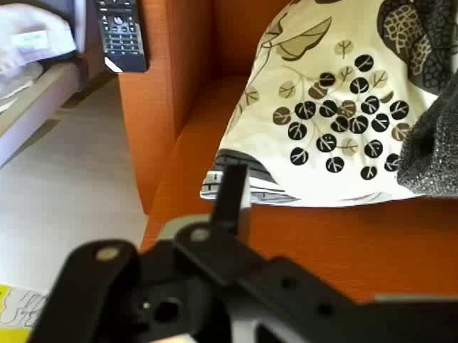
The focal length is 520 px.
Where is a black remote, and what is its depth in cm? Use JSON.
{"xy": [115, 8], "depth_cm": 64.5}
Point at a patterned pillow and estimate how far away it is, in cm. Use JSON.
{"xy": [333, 95], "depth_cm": 56.4}
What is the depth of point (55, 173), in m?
0.909
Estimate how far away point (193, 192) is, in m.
0.661
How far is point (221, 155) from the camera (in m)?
0.559
